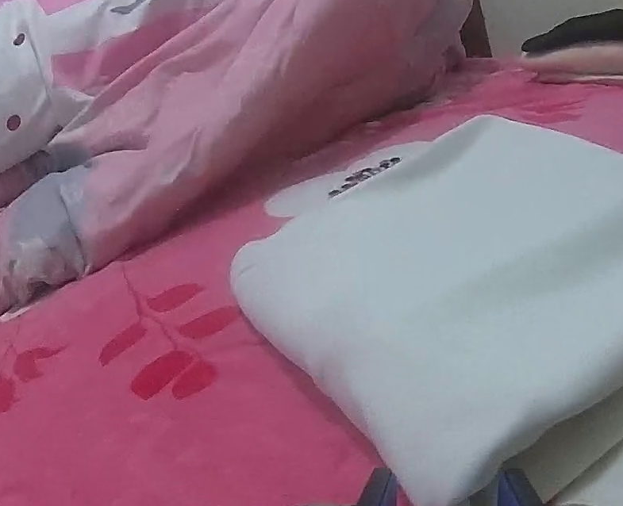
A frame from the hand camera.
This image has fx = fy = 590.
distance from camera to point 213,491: 9.5 in.
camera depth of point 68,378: 16.6 in.
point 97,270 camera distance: 26.3 in.
